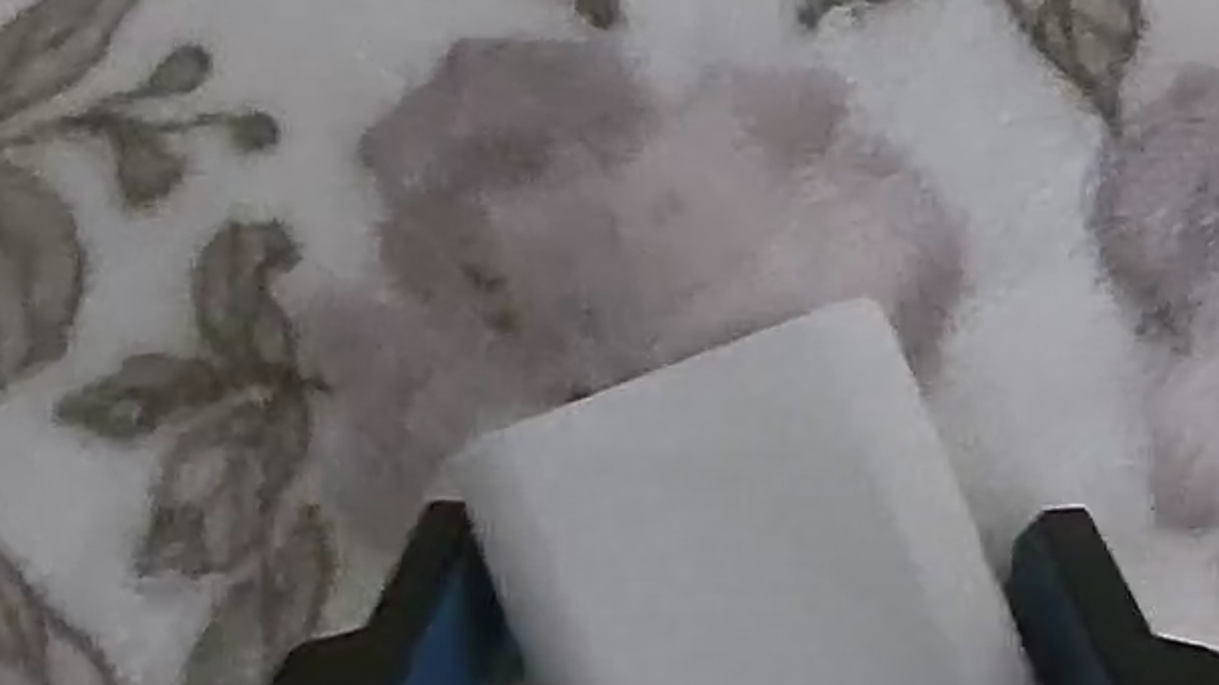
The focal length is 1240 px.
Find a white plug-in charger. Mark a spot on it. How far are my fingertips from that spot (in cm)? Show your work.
Where the fingertips would meet: pixel (755, 546), depth ≈ 12.9 cm
White plug-in charger: pixel (762, 627), depth ≈ 9.9 cm
Ahead = object depth - fingertip depth = 9.9 - 12.9 = -3.0 cm
Right of the fingertips ≈ 0.0 cm
Down from the fingertips ≈ -0.1 cm
Straight-line distance = √(ahead² + right² + down²) = √((-3.0)² + 0.0² + (-0.1)²) = 3.0 cm
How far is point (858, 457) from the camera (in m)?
0.10
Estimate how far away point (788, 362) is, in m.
0.11
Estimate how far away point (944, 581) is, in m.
0.10
